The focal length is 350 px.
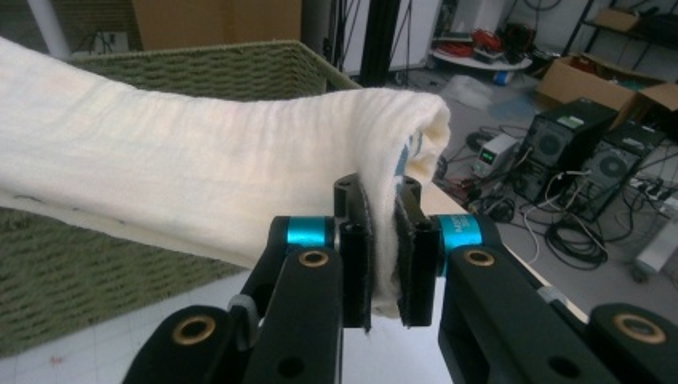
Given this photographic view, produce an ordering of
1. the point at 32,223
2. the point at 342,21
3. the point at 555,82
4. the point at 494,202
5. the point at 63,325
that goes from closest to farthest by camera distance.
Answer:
the point at 32,223 → the point at 63,325 → the point at 342,21 → the point at 494,202 → the point at 555,82

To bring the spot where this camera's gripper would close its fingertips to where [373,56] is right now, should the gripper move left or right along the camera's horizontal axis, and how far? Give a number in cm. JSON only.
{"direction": "right", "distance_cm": 12.1}

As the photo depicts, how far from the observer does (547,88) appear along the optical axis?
219.3 cm

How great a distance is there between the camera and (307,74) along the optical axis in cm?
47.2

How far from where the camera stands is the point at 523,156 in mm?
1443

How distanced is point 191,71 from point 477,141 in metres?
1.69

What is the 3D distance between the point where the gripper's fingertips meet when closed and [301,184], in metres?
0.04

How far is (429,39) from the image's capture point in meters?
2.19

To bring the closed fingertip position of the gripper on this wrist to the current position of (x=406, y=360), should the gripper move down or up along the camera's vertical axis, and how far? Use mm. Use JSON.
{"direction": "down", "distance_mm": 129}

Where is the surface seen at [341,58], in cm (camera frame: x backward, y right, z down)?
(-116.0, 1.0, -44.4)

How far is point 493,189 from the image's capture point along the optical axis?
1.50m

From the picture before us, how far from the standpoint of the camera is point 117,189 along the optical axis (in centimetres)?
15.9

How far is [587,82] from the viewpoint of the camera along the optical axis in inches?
78.65

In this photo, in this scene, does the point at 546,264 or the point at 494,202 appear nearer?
the point at 546,264

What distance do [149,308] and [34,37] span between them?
2.44 metres

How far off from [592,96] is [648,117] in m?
0.30

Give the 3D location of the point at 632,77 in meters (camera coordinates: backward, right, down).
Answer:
(-2.085, 1.776, -0.688)

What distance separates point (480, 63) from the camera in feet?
8.03

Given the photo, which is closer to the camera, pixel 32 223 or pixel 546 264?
pixel 32 223

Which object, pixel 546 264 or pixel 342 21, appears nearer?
pixel 342 21

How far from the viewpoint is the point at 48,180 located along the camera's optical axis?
15.9 centimetres

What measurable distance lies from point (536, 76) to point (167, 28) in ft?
8.60

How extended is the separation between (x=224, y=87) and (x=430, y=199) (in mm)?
315

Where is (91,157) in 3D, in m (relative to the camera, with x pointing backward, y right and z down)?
(-0.162, -0.116, -0.016)

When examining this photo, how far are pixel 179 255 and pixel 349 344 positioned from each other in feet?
0.51

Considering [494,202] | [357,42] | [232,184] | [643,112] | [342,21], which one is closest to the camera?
[232,184]

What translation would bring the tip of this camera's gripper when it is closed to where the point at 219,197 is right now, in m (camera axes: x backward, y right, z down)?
(-0.036, -0.059, -0.004)
